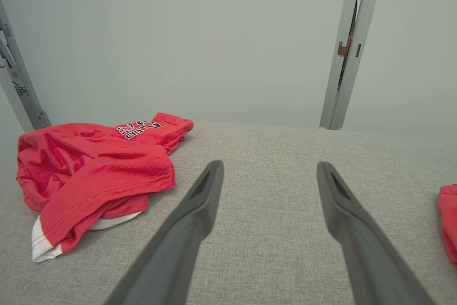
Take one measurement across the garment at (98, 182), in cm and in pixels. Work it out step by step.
Actual size ≈ 15.3 cm
Edges: (24, 198), (173, 168)
Apparent size = √((173 - 24)² + (198 - 168)²) = 152 px
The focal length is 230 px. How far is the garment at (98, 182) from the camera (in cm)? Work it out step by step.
Distance from the camera = focal length · actual size / apparent size = 230 · 15.3 / 152 = 23.2 cm
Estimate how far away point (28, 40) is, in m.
0.667
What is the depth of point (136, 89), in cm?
73.5
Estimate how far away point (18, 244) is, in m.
0.210
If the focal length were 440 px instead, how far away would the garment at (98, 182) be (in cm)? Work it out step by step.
Distance from the camera = focal length · actual size / apparent size = 440 · 15.3 / 152 = 44.3 cm
